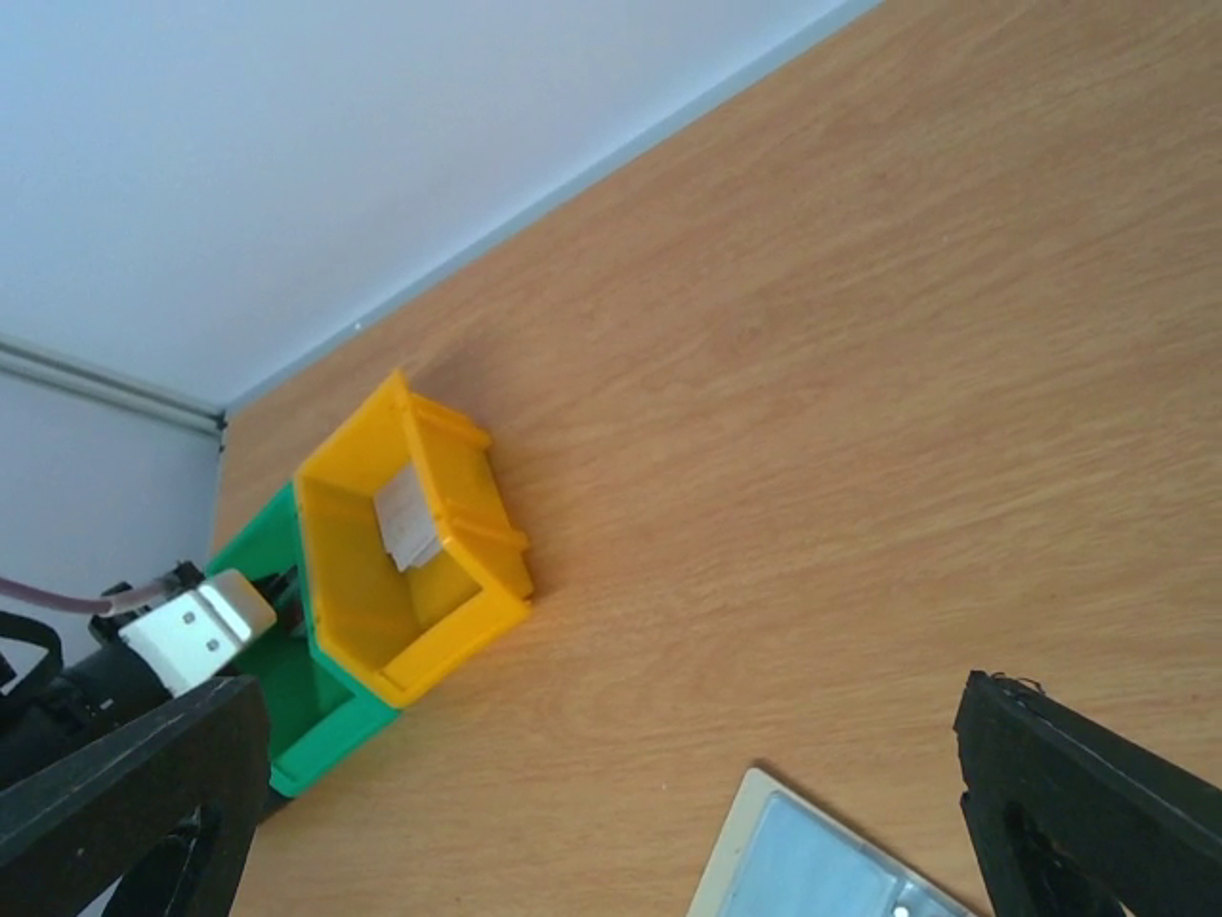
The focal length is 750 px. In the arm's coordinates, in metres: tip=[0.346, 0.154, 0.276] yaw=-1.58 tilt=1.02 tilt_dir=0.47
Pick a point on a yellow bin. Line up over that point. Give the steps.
Yellow bin: at (396, 629)
Where the gripper would land: (1024, 757)
Error right in the image ≈ -0.354 m
Error up in the image ≈ 0.082 m
Image right, in the arm's axes = (cos(yaw), sin(yaw)) = (cos(-1.58), sin(-1.58)) = (-0.009, -1.000)
Image up, in the arm's axes = (-sin(yaw), cos(yaw)) = (1.000, -0.009)
Move = error right × image right + error up × image up = -0.354 × (-0.009, -1.000) + 0.082 × (1.000, -0.009) = (0.085, 0.353) m
Target = tip + move = (0.346, 0.154) + (0.085, 0.353) = (0.431, 0.507) m
Length of the move = √(0.085² + 0.353²) = 0.363 m
Lined up to begin with (within 0.02 m)? 0.363 ≥ 0.02, so no
